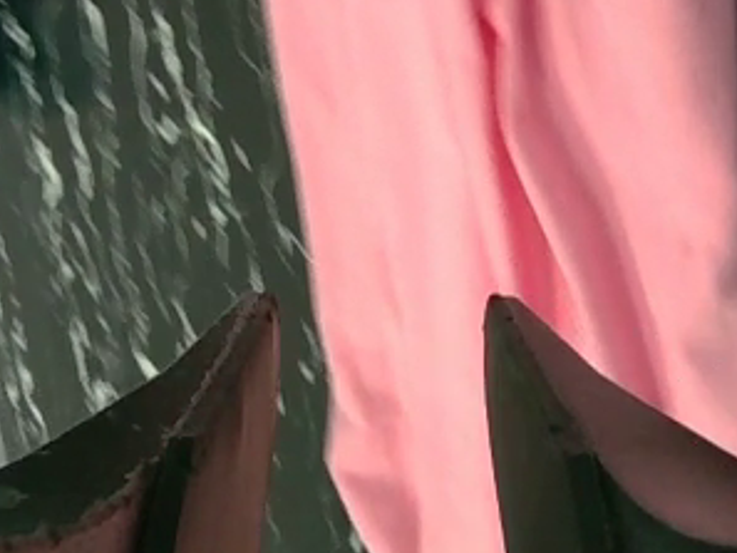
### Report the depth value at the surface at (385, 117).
It's 0.303 m away.

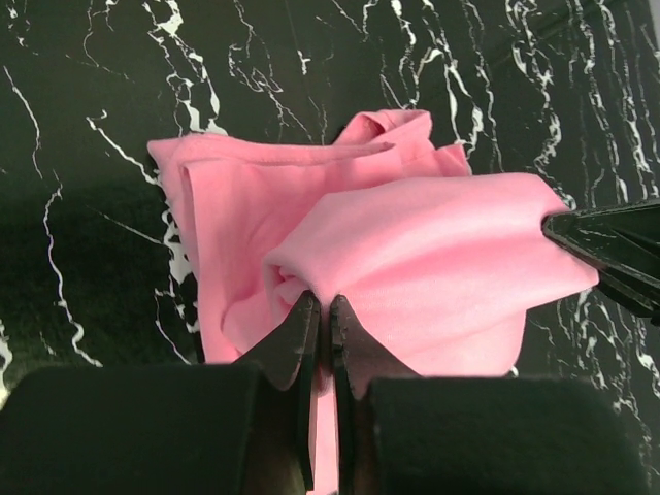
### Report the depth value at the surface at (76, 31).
It's 0.203 m away.

